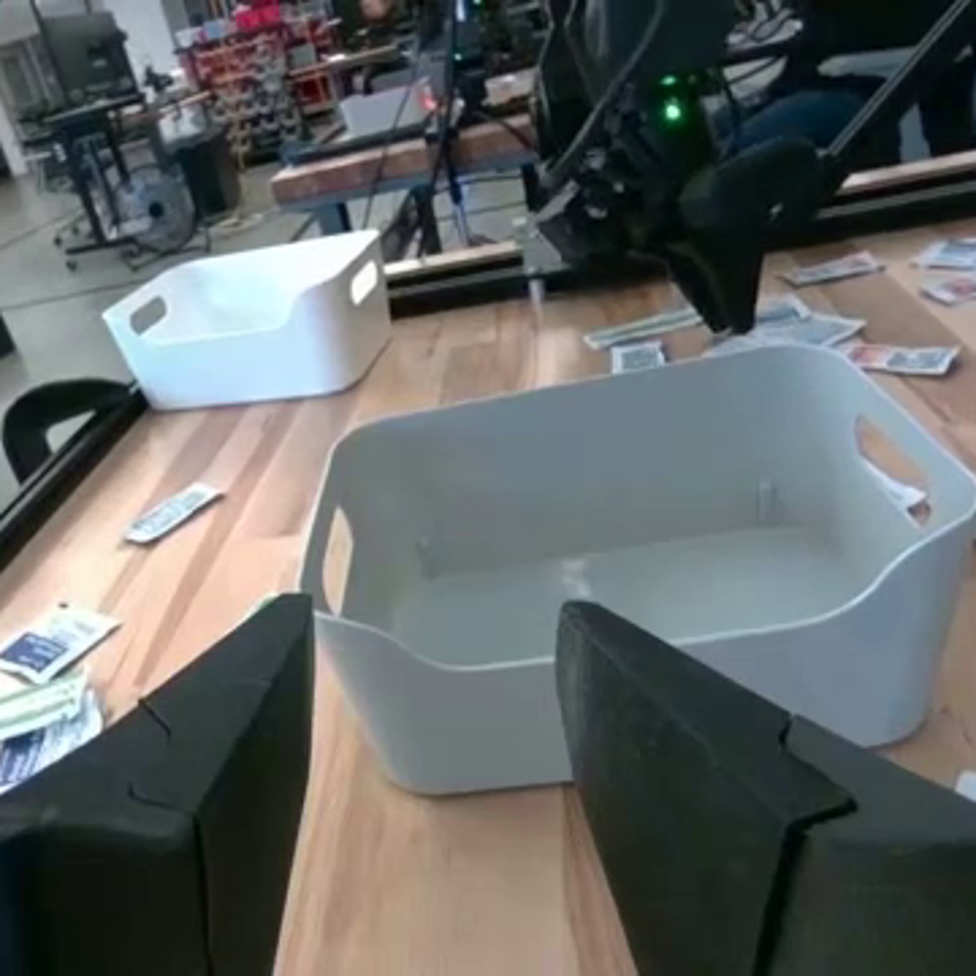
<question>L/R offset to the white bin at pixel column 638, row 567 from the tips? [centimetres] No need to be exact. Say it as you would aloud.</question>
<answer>Ten centimetres right.</answer>
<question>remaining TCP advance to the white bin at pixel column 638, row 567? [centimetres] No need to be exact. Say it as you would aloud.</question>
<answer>Twenty-four centimetres.</answer>
